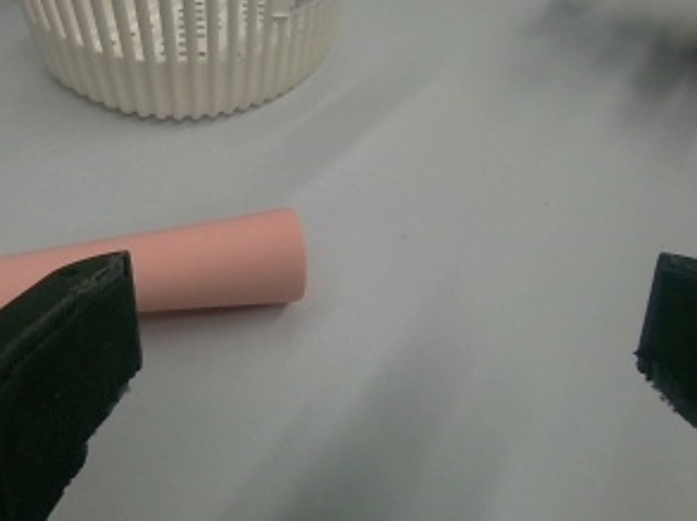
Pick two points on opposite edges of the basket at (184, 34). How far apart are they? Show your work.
Actual size: about 12.8 cm
Edge pixels: (32, 34), (334, 34)
Size in the image = 334 - 32 = 302 px
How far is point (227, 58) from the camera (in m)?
0.202
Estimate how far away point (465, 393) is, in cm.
16.8
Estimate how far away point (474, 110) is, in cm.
27.0
